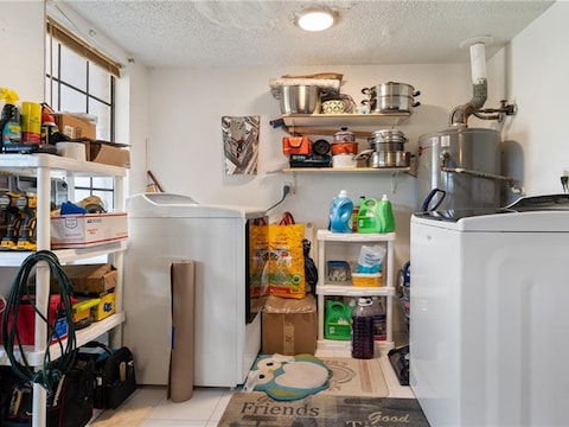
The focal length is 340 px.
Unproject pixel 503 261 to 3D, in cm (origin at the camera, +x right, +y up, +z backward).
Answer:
(75, -16, -110)

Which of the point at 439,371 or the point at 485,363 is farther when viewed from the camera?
the point at 439,371

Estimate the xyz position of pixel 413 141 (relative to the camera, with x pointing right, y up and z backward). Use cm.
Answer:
(105, 58, -266)

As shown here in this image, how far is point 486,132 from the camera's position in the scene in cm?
208

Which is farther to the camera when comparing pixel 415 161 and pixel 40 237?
pixel 415 161

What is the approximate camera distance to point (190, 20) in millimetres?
2142

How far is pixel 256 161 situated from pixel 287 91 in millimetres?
644

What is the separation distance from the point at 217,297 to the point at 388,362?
1.20 m

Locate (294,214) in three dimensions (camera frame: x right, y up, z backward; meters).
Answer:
(0.09, 0.00, -2.81)

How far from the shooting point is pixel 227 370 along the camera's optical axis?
6.11 ft

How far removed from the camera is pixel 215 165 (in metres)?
2.91

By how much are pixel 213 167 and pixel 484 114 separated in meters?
2.15

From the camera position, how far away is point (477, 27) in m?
2.07

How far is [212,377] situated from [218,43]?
7.11ft

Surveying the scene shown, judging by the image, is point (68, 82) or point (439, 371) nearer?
point (439, 371)

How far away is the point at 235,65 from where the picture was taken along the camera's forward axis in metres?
2.85

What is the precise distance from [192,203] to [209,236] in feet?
1.24

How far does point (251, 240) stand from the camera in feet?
6.87

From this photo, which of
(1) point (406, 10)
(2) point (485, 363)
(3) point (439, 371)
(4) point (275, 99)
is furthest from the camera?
(4) point (275, 99)

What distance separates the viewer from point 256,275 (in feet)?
7.18

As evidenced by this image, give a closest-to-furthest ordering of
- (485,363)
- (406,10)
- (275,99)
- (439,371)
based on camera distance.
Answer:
(485,363) → (439,371) → (406,10) → (275,99)

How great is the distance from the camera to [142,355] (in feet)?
6.43

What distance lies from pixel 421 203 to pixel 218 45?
1844mm
